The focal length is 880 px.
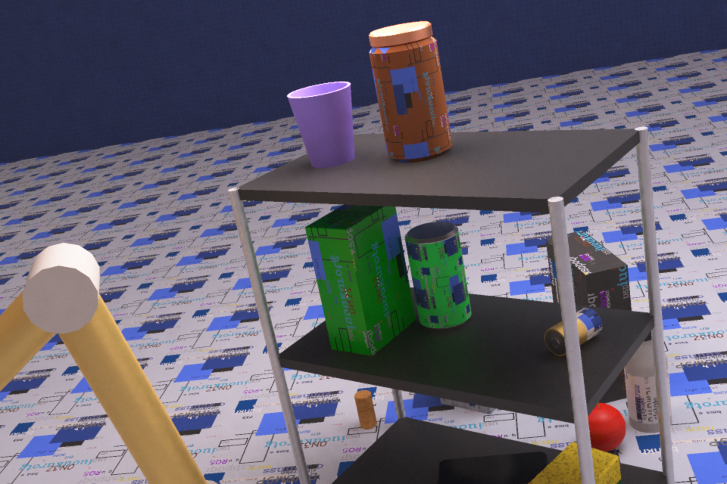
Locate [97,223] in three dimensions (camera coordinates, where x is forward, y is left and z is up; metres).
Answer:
(2.766, 0.839, 0.058)

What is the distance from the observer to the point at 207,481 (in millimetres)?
1054

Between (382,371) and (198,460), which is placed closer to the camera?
(382,371)

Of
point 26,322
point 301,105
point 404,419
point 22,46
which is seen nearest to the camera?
point 26,322

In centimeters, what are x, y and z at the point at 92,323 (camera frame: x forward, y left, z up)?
(90.1, 27.8, -8.4)

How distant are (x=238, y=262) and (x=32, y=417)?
0.704m

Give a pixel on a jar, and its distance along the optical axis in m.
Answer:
[410,92], 0.955 m

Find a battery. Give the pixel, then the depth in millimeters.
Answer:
[585,329], 971 millimeters

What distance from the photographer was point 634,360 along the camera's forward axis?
1179 millimetres

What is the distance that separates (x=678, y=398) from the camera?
1.269 m

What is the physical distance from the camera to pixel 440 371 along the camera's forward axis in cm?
98.7

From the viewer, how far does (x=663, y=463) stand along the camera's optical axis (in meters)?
1.088

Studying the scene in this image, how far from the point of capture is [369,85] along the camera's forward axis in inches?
147.35

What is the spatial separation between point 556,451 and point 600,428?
7.0 centimetres

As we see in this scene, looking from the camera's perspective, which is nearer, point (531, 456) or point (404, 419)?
point (531, 456)

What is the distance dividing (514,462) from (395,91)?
52.7 cm

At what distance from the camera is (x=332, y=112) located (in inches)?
39.78

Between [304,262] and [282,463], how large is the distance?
2.740 feet

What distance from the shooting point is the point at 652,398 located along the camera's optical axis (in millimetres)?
1185
